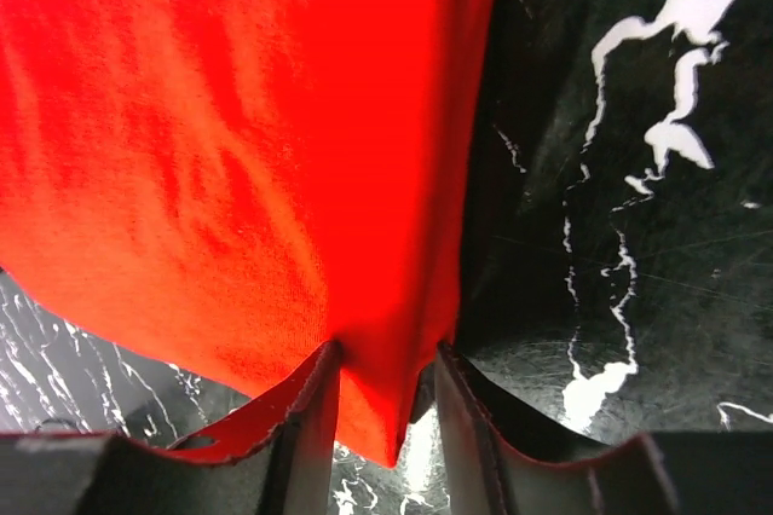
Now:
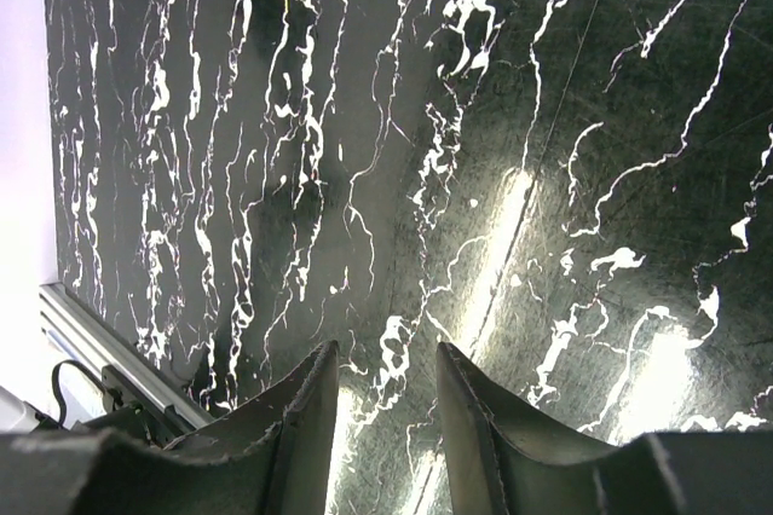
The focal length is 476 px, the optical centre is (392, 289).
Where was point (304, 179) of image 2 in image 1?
[72, 330]
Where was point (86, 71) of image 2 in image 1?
out of view
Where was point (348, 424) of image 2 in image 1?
out of view
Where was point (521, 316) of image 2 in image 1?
hidden
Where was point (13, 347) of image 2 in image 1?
out of view
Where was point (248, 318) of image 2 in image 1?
hidden
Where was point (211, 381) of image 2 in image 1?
hidden
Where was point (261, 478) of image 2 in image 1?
on the gripper
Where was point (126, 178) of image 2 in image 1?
out of view
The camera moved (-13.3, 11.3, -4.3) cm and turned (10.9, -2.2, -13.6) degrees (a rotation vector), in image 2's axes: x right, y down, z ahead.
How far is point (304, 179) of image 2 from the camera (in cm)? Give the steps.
Match in image 1: (72, 330)
Lens distortion: small
Corrected for the turn = (72, 330) rotated by (-10.9, 2.2, 13.6) degrees = (81, 345)
Shift in x = 81 - 304 = -223 px
Pixels from centre = 81 - 392 = -311 px
Depth = (focal length * move right - pixels from centre * move ahead) / shift = (476 * (-13.3) - (-311) * (-4.3)) / (-223) = (-6330.8 - 1337.3) / (-223) = -7668.1 / (-223) = 34.4 cm
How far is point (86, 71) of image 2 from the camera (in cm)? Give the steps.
Match in image 1: out of view, so can't triangulate
Depth by eye ~ 49.0 cm
